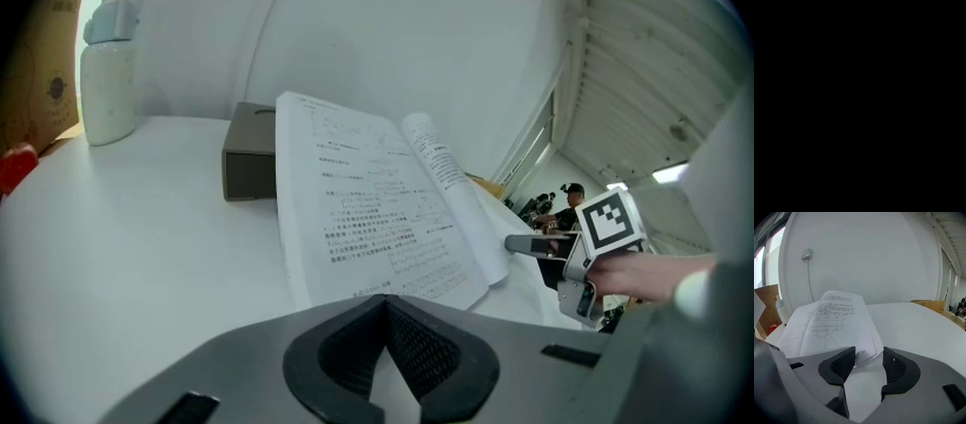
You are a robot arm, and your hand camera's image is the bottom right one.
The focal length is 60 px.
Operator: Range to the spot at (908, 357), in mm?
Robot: 61 mm
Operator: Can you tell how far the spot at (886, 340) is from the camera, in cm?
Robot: 14.7 cm
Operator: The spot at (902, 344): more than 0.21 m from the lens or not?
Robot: No
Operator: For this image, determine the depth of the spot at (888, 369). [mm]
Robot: 81 mm
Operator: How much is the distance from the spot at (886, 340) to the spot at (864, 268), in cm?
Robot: 54.1 cm
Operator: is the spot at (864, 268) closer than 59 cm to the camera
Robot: Yes
